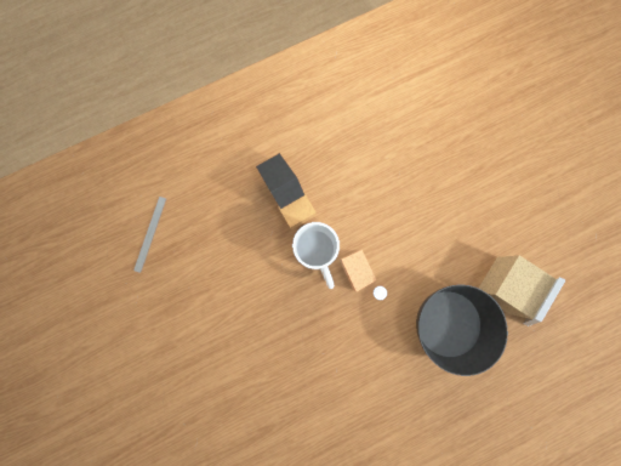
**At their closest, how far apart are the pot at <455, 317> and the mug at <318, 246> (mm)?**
142 mm

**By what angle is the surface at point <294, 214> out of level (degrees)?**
0 deg

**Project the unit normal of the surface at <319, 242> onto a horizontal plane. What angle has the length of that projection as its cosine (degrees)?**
90 deg

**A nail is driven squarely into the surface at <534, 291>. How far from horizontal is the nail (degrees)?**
90 deg

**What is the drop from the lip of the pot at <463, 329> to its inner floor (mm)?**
53 mm

